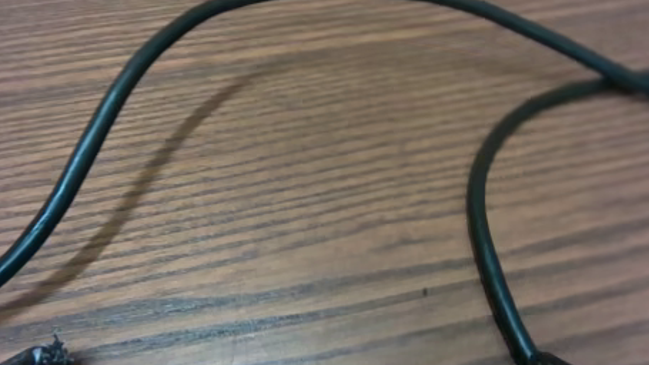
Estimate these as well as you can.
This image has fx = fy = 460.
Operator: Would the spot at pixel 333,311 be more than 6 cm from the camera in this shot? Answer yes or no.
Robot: Yes.
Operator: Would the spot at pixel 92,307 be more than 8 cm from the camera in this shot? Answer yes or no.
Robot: Yes.
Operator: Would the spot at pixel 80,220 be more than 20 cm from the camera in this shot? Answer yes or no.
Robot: No.
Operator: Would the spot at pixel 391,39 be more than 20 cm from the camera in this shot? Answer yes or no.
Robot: No.
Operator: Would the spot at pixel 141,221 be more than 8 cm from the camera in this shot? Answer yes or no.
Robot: Yes.
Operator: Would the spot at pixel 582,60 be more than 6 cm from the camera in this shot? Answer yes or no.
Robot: Yes.
